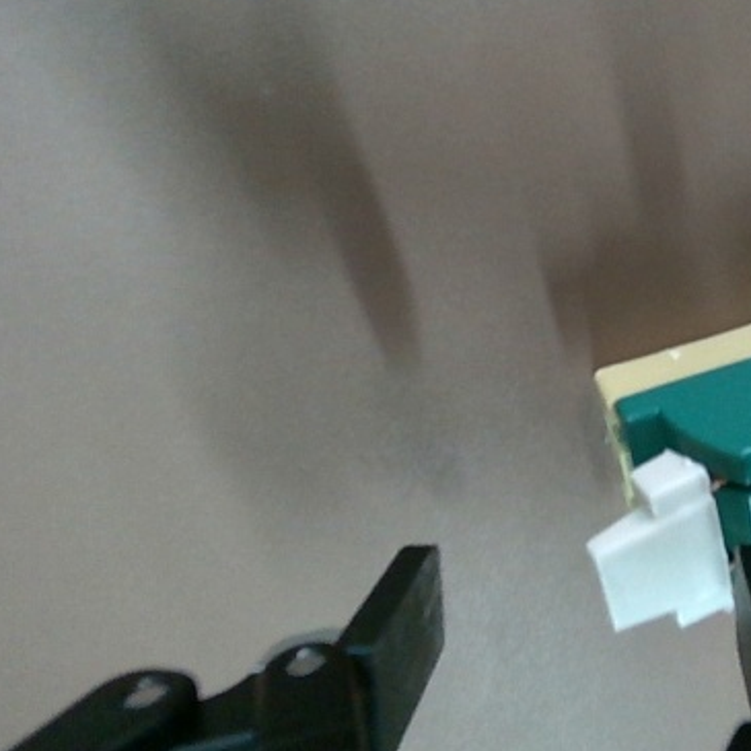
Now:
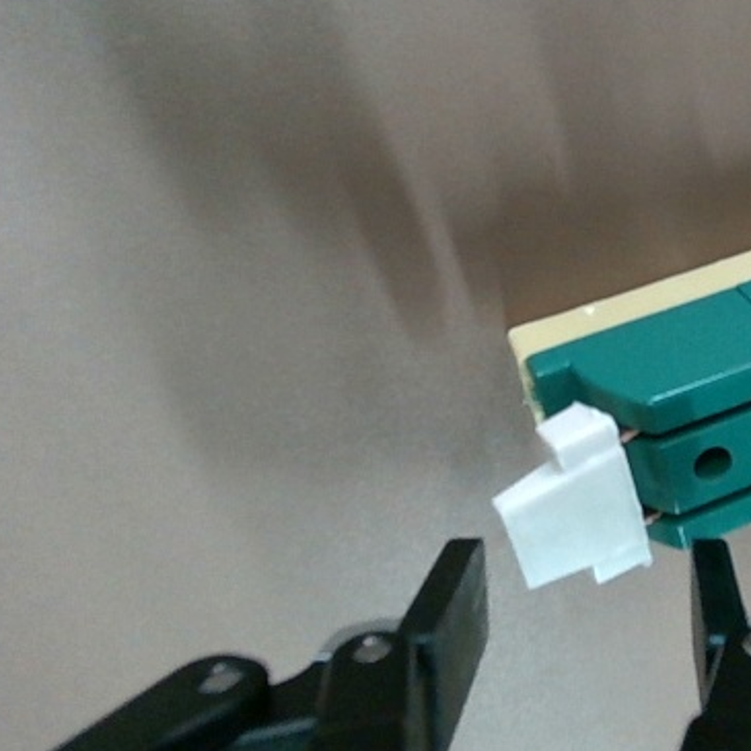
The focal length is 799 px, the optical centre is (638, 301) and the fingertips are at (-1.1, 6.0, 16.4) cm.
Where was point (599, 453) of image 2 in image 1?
[691, 502]
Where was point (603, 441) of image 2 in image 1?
[695, 490]
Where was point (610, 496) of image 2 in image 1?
[698, 544]
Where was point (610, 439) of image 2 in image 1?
[701, 488]
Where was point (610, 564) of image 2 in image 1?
[693, 609]
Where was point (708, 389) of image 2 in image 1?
out of view
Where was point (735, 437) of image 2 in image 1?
out of view
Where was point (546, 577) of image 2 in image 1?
[632, 619]
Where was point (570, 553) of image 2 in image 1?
[657, 597]
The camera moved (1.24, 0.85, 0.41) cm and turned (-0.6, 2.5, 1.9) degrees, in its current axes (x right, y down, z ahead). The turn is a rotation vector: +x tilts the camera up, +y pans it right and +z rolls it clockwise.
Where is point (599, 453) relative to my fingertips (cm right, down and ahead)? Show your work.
Match in image 1: (691, 502)
Lens distortion: small
With the camera's turn undone = (691, 502) rotated by (0.6, -2.5, -1.9) degrees = (662, 491)
Parallax in x = 662 - 599 = 63 px
Pixels from centre = 662 - 638 = 24 px
Depth = (focal length · move right - pixels from centre · move ahead) / parallax = (799 · 1.24 - 24 · 0.41) / 63 = (990.76 - 9.84) / 63 = 980.92 / 63 = 15.6 cm
Right of the camera = (x - centre x) · depth / focal length = (599 - 638) · 15.6 / 799 = -0.8 cm
Down from the camera = (y - centre y) · depth / focal length = (453 - 301) · 15.6 / 799 = 3.0 cm
From the fingertips = (right, down, depth) - fingertips = (-0.8, 3.0, 15.6) - (-1.1, 6.0, 16.4) = (0.3, -3.0, -0.8) cm
Between the fingers? no
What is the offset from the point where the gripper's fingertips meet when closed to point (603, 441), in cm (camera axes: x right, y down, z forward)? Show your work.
Match in image 1: (695, 490)
Lens distortion: small
With the camera's turn undone = (695, 490) rotated by (0.6, -2.5, -1.9) degrees = (666, 479)
Parallax in x = 666 - 603 = 63 px
Pixels from centre = 666 - 638 = 28 px
Depth = (focal length · move right - pixels from centre · move ahead) / parallax = (799 · 1.24 - 28 · 0.41) / 63 = (990.76 - 11.48) / 63 = 979.28 / 63 = 15.5 cm
Right of the camera = (x - centre x) · depth / focal length = (603 - 638) · 15.5 / 799 = -0.7 cm
Down from the camera = (y - centre y) · depth / focal length = (441 - 301) · 15.5 / 799 = 2.7 cm
From the fingertips = (right, down, depth) - fingertips = (-0.7, 2.7, 15.5) - (-1.1, 6.0, 16.4) = (0.4, -3.3, -0.9) cm
Between the fingers? no
